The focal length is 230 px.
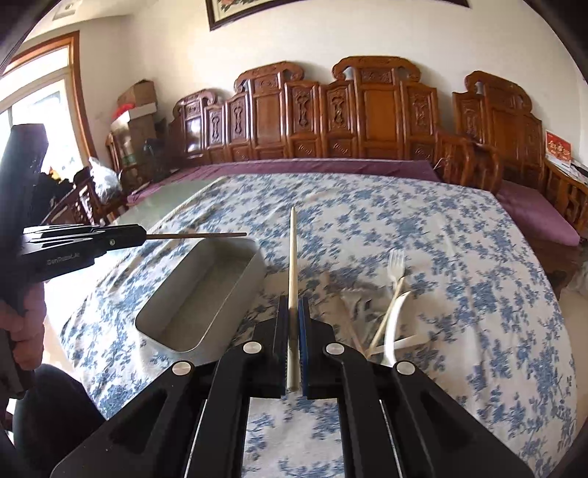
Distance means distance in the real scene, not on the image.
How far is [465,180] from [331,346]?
0.824 m

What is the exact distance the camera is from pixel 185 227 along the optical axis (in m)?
0.533

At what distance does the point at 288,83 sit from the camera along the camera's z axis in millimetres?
1155

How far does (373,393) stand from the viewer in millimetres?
53

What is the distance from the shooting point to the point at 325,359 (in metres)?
0.072

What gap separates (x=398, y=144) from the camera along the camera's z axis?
1078 millimetres

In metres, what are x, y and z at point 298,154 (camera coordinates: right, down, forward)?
(0.037, -0.588, 1.340)

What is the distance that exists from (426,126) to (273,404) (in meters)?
1.374

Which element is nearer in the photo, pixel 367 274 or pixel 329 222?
pixel 367 274

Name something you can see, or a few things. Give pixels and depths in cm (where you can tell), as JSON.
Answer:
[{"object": "flowered cloth", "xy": [478, 294], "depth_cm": 25.2}, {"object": "pale chopstick", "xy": [292, 254]}, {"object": "grey tray", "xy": [205, 294], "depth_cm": 34.1}]

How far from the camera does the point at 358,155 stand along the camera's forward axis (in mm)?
1201

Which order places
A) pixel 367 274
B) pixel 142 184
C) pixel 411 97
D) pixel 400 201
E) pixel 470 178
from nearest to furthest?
pixel 367 274, pixel 400 201, pixel 470 178, pixel 411 97, pixel 142 184

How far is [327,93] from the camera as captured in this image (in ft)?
3.647

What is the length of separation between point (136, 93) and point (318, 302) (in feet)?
7.701

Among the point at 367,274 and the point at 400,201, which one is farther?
the point at 400,201

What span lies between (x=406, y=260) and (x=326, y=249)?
0.141m

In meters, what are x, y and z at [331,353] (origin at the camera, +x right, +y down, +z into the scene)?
(0.013, 0.037, 0.072)

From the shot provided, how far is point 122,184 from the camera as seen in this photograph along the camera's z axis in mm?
1387
